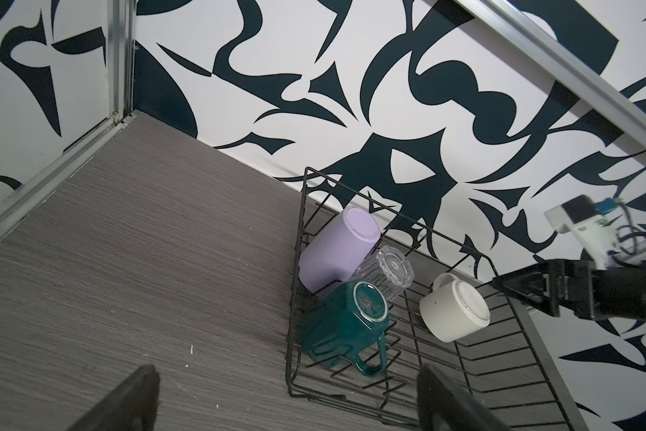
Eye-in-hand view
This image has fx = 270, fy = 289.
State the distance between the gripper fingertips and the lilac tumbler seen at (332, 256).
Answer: 29.7 centimeters
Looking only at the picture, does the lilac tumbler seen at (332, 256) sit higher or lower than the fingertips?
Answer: higher
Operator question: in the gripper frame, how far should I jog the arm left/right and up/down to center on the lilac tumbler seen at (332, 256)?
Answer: 7.2 centimeters to the right, 11.7 centimeters down
